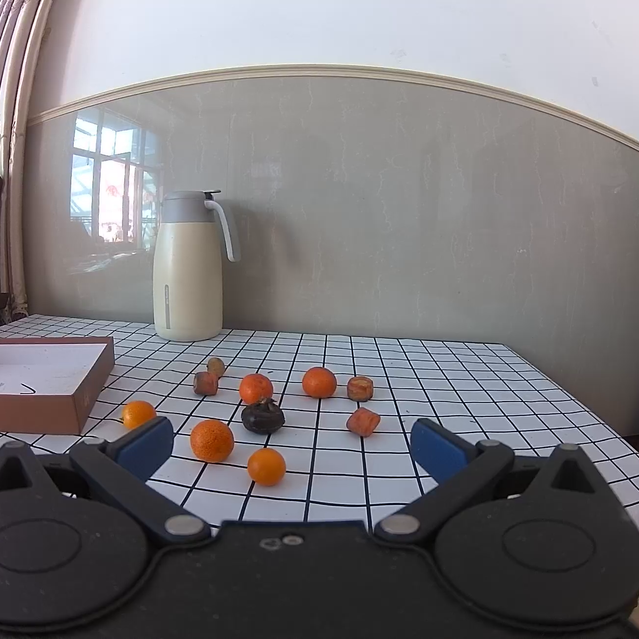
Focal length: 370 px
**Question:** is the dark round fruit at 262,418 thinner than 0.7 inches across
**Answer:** No

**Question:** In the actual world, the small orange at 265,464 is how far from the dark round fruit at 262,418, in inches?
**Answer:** 3.4 inches

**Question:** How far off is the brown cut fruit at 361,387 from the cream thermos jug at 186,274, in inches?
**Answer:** 14.8 inches

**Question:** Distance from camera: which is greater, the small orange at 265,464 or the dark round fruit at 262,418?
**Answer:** The dark round fruit

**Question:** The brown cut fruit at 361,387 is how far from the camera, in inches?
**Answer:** 18.0 inches

